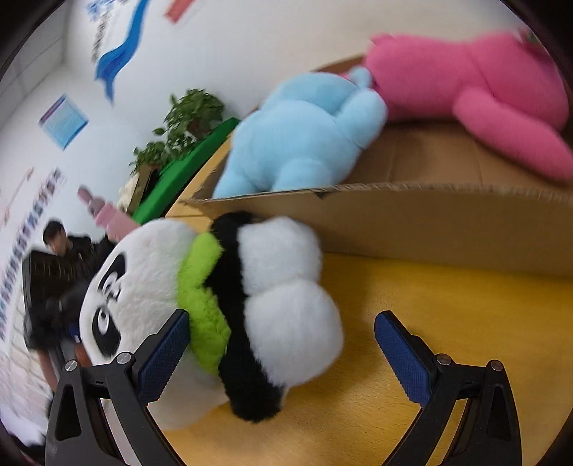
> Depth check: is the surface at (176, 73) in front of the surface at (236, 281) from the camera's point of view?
No.
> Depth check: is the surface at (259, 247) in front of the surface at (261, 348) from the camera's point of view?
No.
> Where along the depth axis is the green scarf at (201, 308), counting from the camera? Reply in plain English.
The green scarf at (201, 308) appears at a camera distance of 0.107 meters.
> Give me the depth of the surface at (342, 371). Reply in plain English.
The surface at (342, 371) sits 0.119 meters from the camera.
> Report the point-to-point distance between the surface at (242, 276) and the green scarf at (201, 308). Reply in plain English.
The Euclidean distance from the surface at (242, 276) to the green scarf at (201, 308) measures 0.028 meters.
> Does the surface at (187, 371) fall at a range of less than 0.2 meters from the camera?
Yes.
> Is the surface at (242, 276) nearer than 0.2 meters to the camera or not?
Yes.
